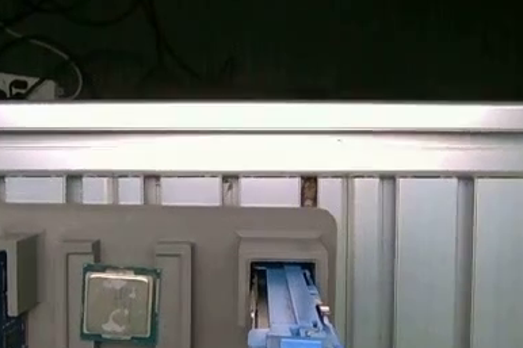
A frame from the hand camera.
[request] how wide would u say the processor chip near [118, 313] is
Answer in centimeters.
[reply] roughly 3 cm
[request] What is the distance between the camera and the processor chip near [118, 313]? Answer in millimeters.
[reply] 257 mm, roughly.
